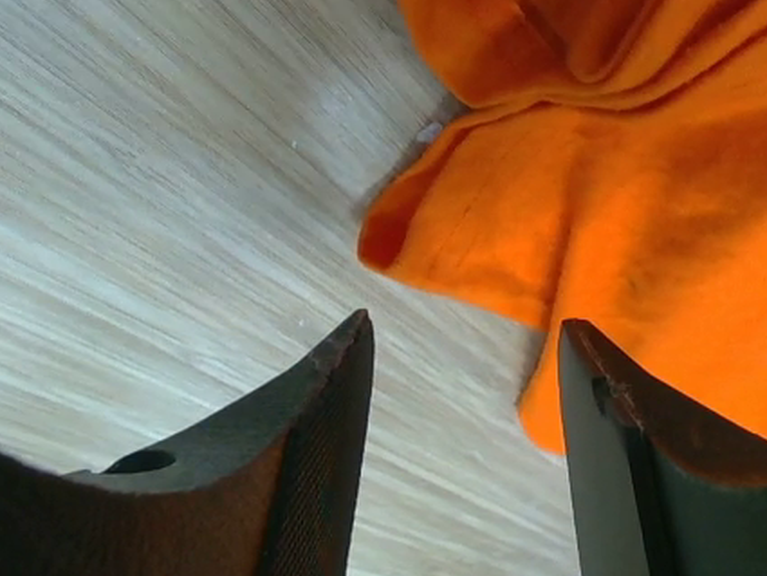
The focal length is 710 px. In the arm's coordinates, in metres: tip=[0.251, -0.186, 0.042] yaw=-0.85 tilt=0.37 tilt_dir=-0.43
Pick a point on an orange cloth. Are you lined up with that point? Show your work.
Orange cloth: pixel (749, 46)
Where the gripper would land: (436, 264)
Error right in the picture: about 0.056 m
Error up in the picture: about 0.056 m
Picture right, in the arm's axes = (cos(yaw), sin(yaw)) = (cos(-0.85), sin(-0.85)) = (0.660, -0.751)
Picture up, in the arm's axes = (-sin(yaw), cos(yaw)) = (0.751, 0.660)
Move = error right * picture right + error up * picture up = 0.056 * (0.660, -0.751) + 0.056 * (0.751, 0.660) = (0.079, -0.005) m
New position = tip + move = (0.251, -0.186) + (0.079, -0.005) = (0.330, -0.191) m
Length of the move = sqrt(0.079^2 + (-0.005)^2) = 0.079 m
Lined up (within 0.02 m)? 0.079 >= 0.02, so no
